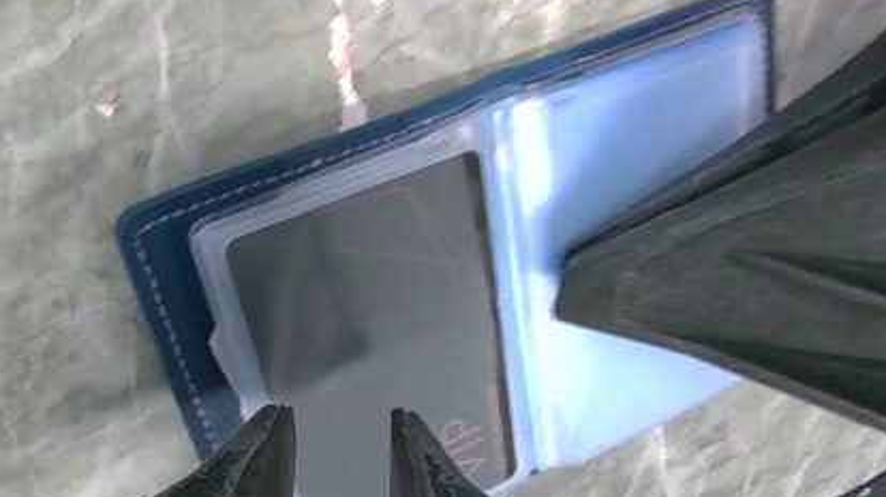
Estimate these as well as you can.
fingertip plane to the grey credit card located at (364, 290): 3.3 centimetres
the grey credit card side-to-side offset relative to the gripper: Left: 0.4 centimetres
